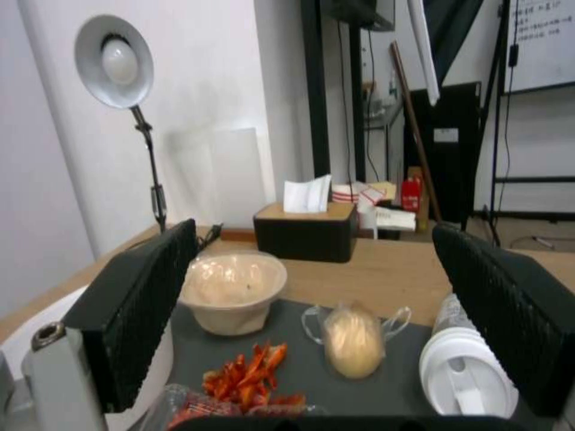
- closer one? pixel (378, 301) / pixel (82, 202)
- pixel (378, 301)
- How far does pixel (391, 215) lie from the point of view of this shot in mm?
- 1112 millimeters
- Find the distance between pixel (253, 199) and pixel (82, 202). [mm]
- 860 millimeters
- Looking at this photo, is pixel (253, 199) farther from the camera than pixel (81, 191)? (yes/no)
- no
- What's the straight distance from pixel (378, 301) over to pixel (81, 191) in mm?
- 1201 millimeters
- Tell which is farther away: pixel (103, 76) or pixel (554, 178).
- pixel (554, 178)
